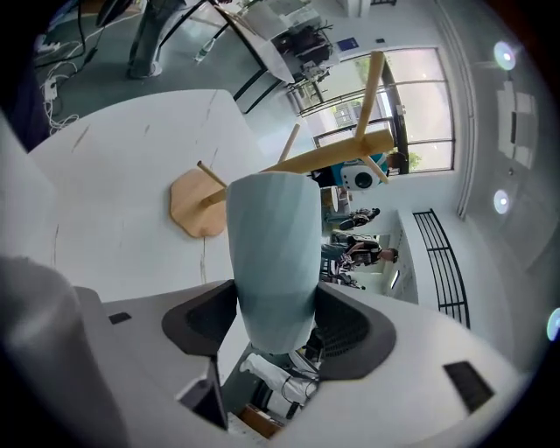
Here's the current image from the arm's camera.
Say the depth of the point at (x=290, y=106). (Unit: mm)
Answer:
Maybe 2698 mm.
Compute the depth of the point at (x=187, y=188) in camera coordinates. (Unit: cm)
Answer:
Maybe 25.0 cm.
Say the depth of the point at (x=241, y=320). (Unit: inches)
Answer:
Maybe 13.1 in.
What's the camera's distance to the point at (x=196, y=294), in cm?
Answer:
Somewhere near 6.2 cm.
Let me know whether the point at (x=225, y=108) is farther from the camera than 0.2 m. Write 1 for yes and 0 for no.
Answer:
1
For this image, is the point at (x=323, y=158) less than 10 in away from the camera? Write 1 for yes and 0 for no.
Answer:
1
